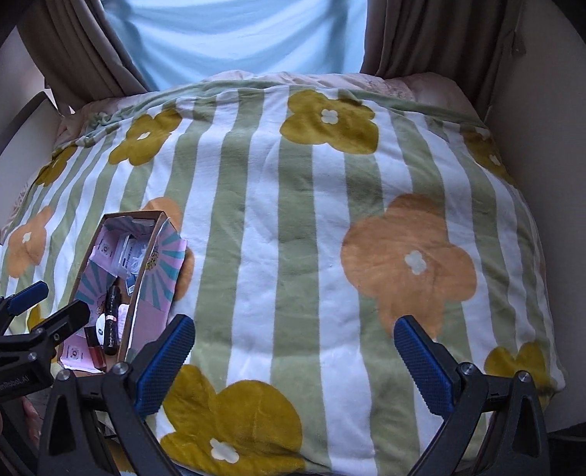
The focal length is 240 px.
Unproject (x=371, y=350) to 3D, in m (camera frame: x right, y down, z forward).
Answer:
(0.119, 0.168, 0.312)

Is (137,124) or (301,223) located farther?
(137,124)

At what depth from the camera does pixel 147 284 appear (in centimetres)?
30.3

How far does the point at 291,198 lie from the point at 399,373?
1.191 feet

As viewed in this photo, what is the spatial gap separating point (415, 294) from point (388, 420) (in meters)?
0.210

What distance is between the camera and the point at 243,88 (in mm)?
583

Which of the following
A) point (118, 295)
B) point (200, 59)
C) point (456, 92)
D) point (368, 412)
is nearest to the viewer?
point (368, 412)

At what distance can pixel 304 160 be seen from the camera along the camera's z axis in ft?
1.535

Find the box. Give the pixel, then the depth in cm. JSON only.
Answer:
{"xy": [146, 279], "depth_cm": 30.2}

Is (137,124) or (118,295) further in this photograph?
(137,124)

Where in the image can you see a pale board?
(18, 149)

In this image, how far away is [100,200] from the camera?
0.473 meters

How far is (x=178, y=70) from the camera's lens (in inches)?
30.79

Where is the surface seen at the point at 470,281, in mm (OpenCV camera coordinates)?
(331, 76, 342)

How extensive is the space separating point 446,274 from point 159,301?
49.9 centimetres

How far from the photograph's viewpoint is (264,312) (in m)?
0.362

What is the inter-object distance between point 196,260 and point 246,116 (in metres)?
0.403

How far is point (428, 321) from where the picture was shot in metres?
0.323

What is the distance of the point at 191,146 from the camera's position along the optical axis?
1.681ft
